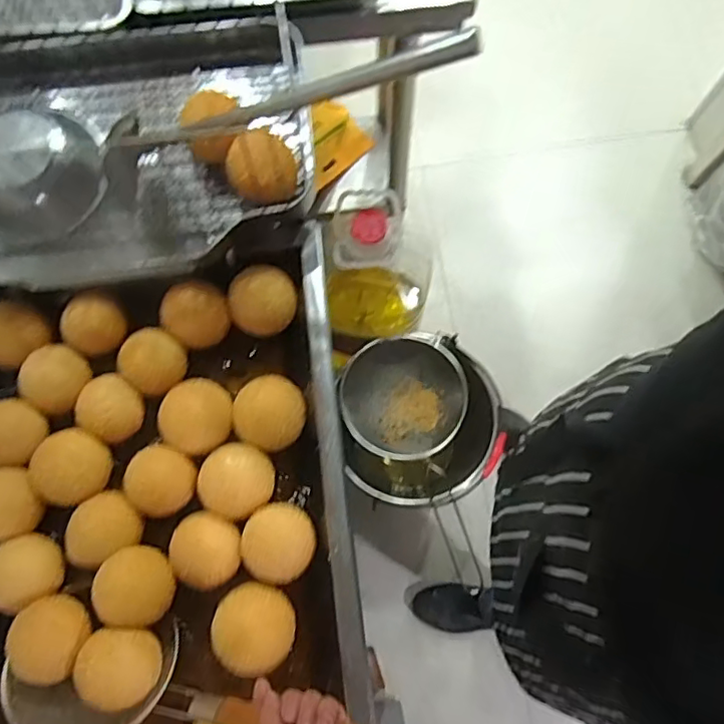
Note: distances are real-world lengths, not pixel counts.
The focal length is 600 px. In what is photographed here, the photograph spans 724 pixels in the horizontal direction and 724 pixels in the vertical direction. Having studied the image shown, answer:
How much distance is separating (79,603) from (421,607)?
0.816 meters

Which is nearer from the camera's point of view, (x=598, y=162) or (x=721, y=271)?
(x=721, y=271)

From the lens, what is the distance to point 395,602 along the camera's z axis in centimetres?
128.6

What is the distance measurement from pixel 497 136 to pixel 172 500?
1.360m

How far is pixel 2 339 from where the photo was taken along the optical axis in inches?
28.39

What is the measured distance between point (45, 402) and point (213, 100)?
1.341 ft

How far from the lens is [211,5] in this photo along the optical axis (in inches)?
29.34

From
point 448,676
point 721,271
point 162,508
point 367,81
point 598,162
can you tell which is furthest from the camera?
point 598,162

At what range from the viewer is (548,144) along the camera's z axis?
1667 millimetres

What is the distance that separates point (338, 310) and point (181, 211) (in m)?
0.732

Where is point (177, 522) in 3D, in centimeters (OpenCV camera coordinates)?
(-20.8, 18.2, 67.1)

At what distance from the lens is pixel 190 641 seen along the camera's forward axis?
673 mm

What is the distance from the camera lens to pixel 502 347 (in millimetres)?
1510

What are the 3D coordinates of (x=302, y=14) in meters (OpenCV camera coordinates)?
(-0.080, -0.461, 0.805)

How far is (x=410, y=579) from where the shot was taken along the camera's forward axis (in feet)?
4.316

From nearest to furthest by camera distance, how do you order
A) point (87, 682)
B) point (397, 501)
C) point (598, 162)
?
point (87, 682), point (397, 501), point (598, 162)

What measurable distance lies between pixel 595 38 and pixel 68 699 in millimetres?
1985

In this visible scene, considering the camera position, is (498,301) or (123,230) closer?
(123,230)

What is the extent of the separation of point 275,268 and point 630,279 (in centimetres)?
116.2

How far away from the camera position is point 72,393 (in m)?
0.728

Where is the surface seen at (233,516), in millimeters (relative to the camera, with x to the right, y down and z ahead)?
(-147, 177, 679)

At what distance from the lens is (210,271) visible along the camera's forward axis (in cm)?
74.7

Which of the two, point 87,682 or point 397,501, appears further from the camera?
point 397,501
